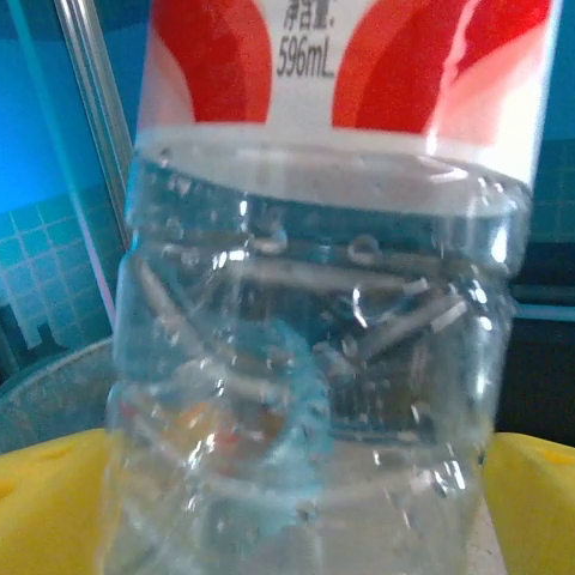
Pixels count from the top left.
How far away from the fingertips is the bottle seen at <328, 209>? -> 5.5 cm.
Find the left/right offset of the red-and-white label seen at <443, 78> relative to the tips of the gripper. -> 1.6 cm right.
